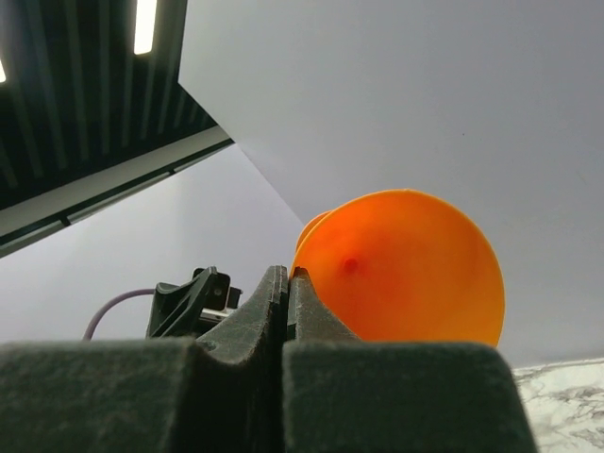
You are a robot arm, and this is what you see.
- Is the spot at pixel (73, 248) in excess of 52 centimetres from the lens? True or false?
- true
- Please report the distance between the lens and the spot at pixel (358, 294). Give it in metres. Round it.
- Around 0.19 metres.
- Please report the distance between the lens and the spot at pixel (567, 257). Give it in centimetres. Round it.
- Somewhere near 65 centimetres.
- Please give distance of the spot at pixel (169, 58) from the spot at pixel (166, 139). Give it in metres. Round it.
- They're about 0.90 metres apart.
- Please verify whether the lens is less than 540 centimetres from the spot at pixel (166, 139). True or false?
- true
